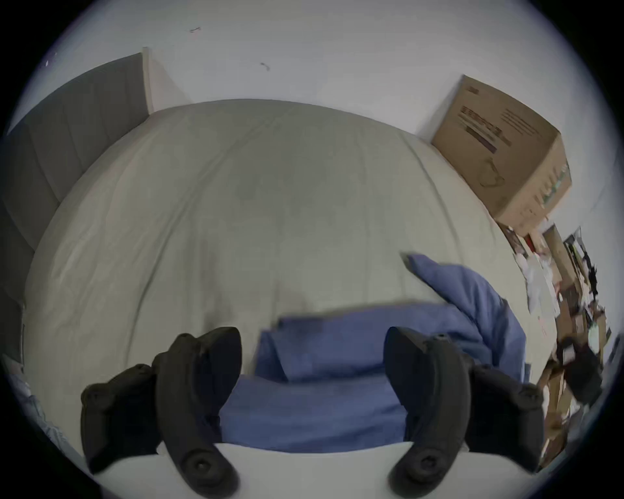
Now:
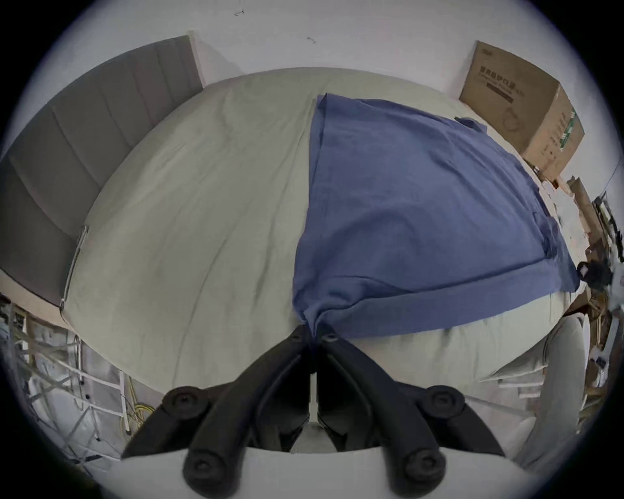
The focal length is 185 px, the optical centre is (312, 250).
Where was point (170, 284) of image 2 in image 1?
out of view
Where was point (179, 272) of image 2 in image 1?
out of view
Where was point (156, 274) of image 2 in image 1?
out of view
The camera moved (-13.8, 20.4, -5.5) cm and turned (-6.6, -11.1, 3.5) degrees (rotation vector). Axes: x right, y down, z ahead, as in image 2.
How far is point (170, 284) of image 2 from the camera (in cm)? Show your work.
In image 1: out of view, so can't triangulate
Estimated depth ≈ 14.0 cm
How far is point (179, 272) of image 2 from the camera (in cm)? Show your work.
In image 1: out of view, so can't triangulate
Estimated depth ≈ 14.5 cm
